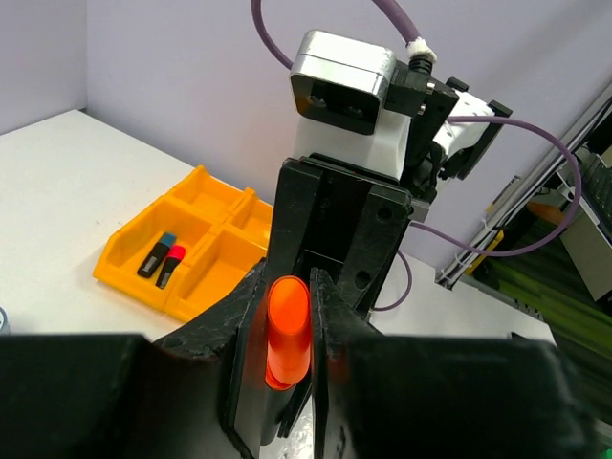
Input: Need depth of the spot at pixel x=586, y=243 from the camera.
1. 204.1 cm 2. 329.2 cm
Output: 2.
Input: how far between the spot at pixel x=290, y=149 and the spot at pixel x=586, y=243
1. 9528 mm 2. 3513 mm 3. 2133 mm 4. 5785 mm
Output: 2.
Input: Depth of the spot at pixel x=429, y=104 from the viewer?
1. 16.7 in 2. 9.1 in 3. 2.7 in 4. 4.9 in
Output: 2.
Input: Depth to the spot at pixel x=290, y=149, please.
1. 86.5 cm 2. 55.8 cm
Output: 1.
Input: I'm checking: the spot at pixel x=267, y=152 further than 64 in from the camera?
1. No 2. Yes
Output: 1.
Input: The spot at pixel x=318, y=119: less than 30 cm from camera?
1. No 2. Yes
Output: 2.
